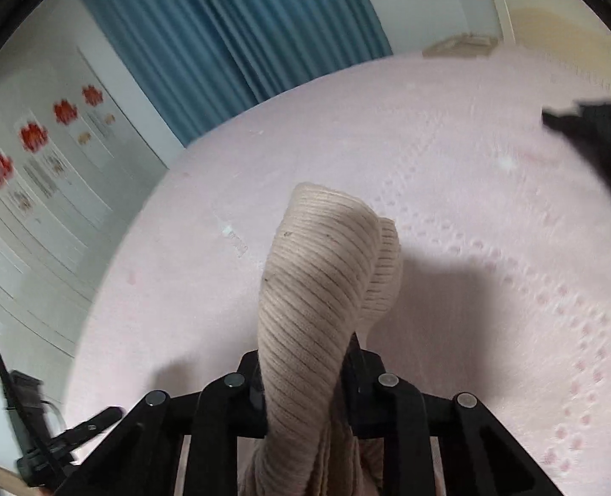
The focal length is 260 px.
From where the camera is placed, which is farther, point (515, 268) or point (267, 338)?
point (515, 268)

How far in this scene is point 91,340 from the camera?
54.0cm

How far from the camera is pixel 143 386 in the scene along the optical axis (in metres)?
0.341

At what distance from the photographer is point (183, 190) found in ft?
2.765

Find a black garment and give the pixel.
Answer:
(604,144)

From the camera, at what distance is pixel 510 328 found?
0.610 ft

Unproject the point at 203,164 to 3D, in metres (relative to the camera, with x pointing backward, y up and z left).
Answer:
(-0.936, 0.328, 0.396)

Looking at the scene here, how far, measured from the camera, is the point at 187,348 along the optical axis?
0.353 metres

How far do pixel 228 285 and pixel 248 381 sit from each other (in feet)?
1.129

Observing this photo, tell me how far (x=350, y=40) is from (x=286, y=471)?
2.011 meters

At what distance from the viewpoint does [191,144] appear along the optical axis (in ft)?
4.550

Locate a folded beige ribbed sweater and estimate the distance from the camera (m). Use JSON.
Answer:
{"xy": [319, 272], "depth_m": 0.087}

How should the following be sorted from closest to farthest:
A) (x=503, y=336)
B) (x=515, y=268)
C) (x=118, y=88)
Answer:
1. (x=503, y=336)
2. (x=515, y=268)
3. (x=118, y=88)

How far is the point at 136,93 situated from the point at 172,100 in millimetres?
396

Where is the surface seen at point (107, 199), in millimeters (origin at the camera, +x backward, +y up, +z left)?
(-1473, 371, 1409)

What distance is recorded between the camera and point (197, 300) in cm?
41.5

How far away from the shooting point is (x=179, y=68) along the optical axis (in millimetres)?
1459

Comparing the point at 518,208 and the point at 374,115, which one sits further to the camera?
the point at 374,115

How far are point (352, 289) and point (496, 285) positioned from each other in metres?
0.225

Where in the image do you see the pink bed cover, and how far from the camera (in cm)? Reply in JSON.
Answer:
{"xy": [477, 187], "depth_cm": 31.0}
